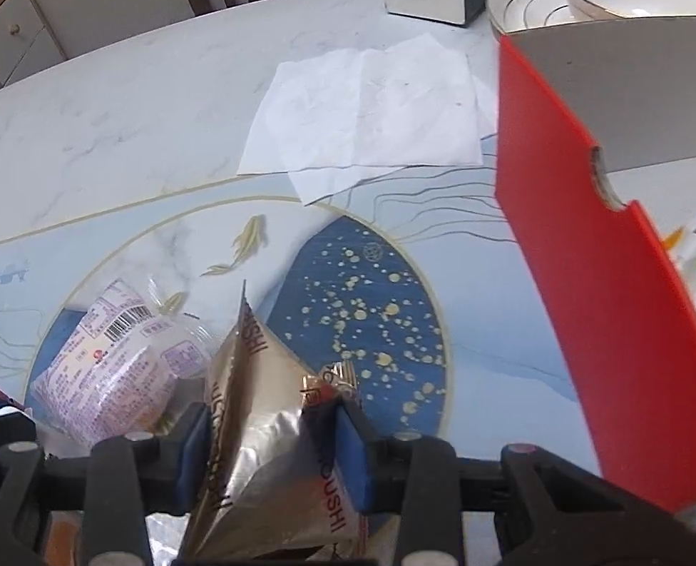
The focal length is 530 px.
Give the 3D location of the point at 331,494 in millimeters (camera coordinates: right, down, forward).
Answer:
(-3, 54, 129)

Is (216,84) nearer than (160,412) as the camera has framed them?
No

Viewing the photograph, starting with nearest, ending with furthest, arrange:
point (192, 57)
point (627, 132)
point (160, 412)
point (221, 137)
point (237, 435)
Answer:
point (237, 435)
point (160, 412)
point (627, 132)
point (221, 137)
point (192, 57)

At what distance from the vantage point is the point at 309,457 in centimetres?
12.8

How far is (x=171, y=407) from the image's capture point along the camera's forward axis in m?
0.250

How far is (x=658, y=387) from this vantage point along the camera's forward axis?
15.2 cm

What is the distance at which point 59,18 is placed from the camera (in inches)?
41.16

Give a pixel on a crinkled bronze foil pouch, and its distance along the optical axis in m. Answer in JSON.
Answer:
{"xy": [266, 437], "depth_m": 0.127}

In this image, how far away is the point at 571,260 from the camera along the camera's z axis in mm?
216

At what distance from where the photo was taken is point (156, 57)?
1.626 ft

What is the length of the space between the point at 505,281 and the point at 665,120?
0.151 meters

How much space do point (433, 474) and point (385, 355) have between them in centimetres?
17.7

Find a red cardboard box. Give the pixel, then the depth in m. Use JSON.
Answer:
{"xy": [601, 302], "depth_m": 0.193}

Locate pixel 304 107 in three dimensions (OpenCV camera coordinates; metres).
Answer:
(-0.030, -0.133, 0.386)

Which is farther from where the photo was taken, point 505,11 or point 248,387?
point 505,11

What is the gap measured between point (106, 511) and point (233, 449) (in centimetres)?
6.1

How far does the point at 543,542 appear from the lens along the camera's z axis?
5.9 centimetres

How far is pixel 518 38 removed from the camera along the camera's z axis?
0.738 ft

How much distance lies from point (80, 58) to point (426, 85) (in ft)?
1.428
